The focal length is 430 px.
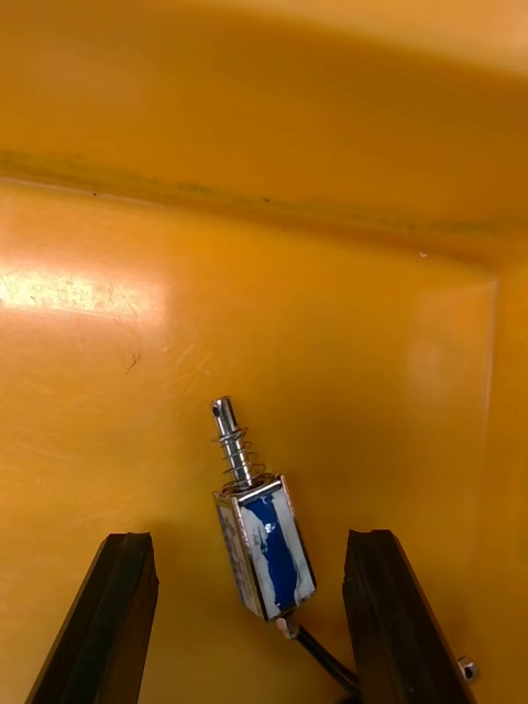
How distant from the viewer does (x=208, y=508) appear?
11.7 cm

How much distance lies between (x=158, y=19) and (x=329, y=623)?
14.2 cm

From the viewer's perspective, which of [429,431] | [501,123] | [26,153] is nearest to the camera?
[501,123]

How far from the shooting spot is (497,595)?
0.379ft

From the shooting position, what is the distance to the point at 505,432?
0.396 ft

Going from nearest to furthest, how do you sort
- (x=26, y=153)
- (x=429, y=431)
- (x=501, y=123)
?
(x=501, y=123)
(x=26, y=153)
(x=429, y=431)

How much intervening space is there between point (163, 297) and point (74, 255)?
1.06 inches

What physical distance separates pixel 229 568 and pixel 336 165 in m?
0.105

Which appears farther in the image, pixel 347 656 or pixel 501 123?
pixel 347 656

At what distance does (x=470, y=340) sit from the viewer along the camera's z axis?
13.0 centimetres

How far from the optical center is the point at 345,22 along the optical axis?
2.40 inches

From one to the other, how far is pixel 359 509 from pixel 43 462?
3.43 inches

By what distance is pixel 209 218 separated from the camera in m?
0.123

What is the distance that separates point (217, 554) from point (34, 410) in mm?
62

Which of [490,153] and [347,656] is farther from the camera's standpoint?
[347,656]

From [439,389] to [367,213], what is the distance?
0.183ft

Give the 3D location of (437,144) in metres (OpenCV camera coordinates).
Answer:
(0.035, -0.038, 0.082)

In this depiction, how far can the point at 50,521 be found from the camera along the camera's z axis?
0.112 meters

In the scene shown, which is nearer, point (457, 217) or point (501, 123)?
point (501, 123)

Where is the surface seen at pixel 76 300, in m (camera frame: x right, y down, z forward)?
(-0.048, -0.011, 0.118)

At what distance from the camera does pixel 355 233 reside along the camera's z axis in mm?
125

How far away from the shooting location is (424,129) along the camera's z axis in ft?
0.258

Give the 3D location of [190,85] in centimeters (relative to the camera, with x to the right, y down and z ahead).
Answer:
(-1.1, -4.5, 7.6)
